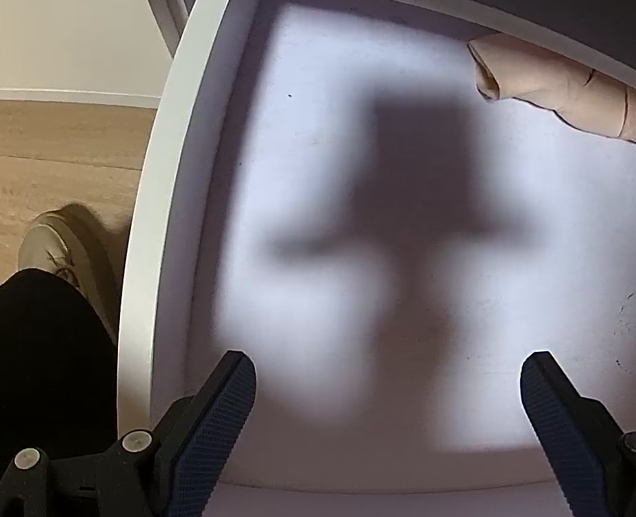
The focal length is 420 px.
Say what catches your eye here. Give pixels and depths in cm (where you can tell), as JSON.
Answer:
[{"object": "shoe", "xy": [52, 243]}, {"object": "open white drawer", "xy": [144, 243], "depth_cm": 14.3}, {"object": "beige rolled cloth", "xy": [574, 93], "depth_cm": 22.0}]

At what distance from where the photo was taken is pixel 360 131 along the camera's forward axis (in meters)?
0.24

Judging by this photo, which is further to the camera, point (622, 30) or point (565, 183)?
point (565, 183)

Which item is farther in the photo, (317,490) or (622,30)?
(317,490)

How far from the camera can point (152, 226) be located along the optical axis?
144 mm

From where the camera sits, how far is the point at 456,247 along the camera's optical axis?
244mm

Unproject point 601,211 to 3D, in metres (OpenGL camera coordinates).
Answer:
(0.206, 0.033, -0.254)

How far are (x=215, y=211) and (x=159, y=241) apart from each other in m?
0.09

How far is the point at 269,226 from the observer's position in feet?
0.77

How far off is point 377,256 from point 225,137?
11.2cm

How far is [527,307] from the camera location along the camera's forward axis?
0.24 meters

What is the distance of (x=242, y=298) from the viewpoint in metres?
0.23

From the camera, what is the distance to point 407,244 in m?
0.24

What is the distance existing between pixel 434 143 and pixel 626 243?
17.1 centimetres

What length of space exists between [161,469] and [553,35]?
7.94 inches

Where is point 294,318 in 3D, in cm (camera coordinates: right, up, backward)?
(-1.4, -3.4, -23.4)

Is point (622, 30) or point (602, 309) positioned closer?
point (622, 30)

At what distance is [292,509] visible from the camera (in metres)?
0.21
